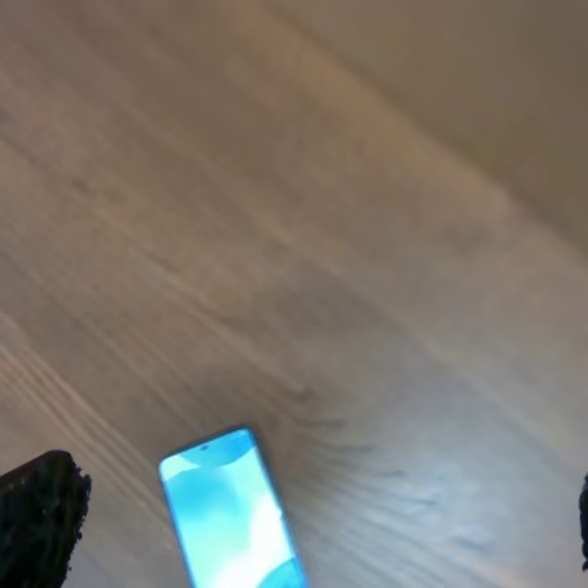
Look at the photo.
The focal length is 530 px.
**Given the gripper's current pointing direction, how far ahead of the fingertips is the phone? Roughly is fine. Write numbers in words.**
two hundred nine millimetres

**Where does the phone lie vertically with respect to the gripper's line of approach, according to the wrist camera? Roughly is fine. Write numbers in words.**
down two hundred thirty-eight millimetres

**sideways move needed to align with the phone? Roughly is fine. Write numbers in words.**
left eighty-four millimetres

